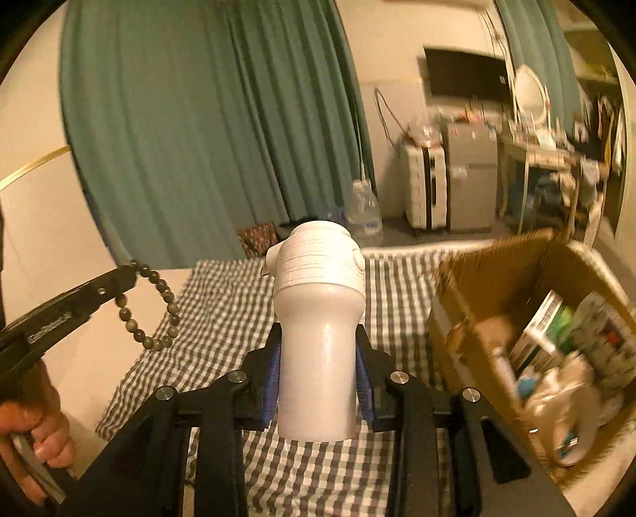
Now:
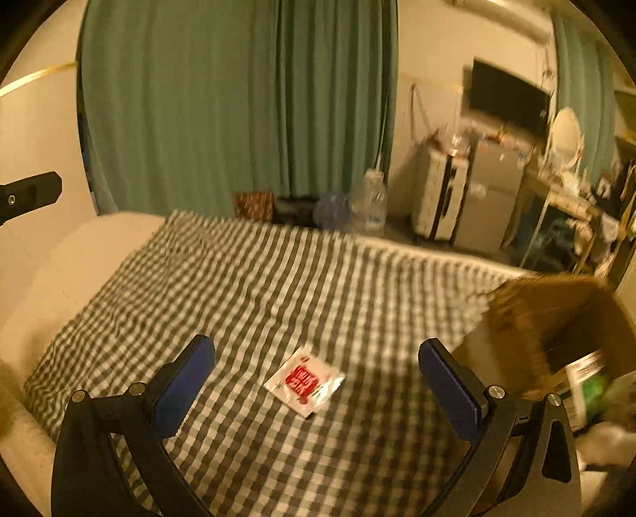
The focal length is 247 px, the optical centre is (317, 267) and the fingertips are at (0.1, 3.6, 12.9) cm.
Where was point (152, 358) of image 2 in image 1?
[213, 376]
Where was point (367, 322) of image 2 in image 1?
[368, 313]
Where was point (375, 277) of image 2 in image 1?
[368, 279]
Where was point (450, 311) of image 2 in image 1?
[431, 290]
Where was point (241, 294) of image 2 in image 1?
[270, 315]
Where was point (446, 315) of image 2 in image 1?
[428, 294]
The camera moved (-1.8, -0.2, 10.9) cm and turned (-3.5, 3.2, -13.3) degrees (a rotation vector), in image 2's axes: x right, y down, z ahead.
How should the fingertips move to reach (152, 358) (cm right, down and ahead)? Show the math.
In image 1: (213, 376)
Lens distortion: too large to triangulate
Depth by eye: about 24.5 cm
Right of the camera: about -20.9 cm
Down from the camera: about 11.6 cm
Offset = (right, down, depth) - fingertips = (-20.9, 11.6, 24.5) - (0.1, 3.6, 12.9) = (-21.0, 8.0, 11.6) cm
Would the fingertips close on that exact spot? no
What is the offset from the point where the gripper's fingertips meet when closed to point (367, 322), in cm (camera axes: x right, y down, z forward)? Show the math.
In image 1: (368, 313)
Lens distortion: small
Corrected for the turn = (368, 313) rotated by (3.5, -3.2, 13.3) degrees = (343, 306)
Shift in x = 343 - 367 = -24 px
Pixels from centre = 343 - 317 = 26 px
Depth = (focal length * move right - pixels from centre * move ahead) / shift = (247 * (-1.8) - 26 * 10.9) / (-24) = (-444.6 - 283.4) / (-24) = -728 / (-24) = 30.3 cm
Right of the camera: about 6.4 cm
Down from the camera: about 7.1 cm
Offset = (right, down, depth) - fingertips = (6.4, 7.1, 30.3) - (0.1, 3.6, 12.9) = (6.3, 3.5, 17.4) cm
Would the fingertips close on that exact spot? no
